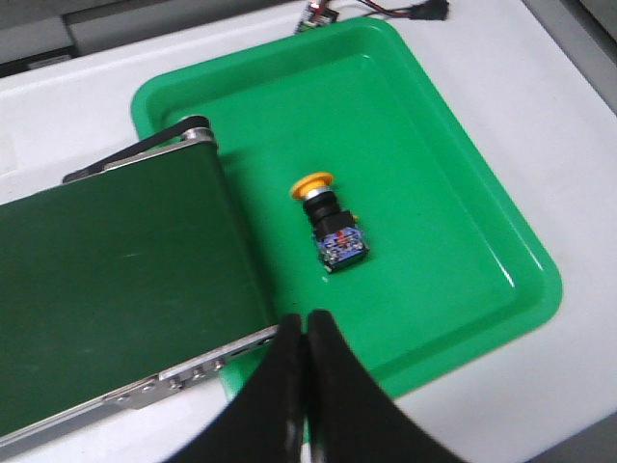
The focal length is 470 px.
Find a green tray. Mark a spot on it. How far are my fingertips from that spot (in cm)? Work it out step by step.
Where the fingertips would meet: at (317, 350), depth ≈ 11.7 cm
Green tray: at (457, 277), depth ≈ 38.4 cm
Forward = object depth - fingertip depth = 38.4 - 11.7 = 26.7 cm
Right of the fingertips ≈ 12.0 cm
Down from the fingertips ≈ 1.4 cm
Total distance = √(forward² + right² + down²) = √(26.7² + 12.0² + 1.4²) = 29.3 cm
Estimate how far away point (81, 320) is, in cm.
29.5
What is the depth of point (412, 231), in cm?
40.1
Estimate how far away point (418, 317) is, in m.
0.369
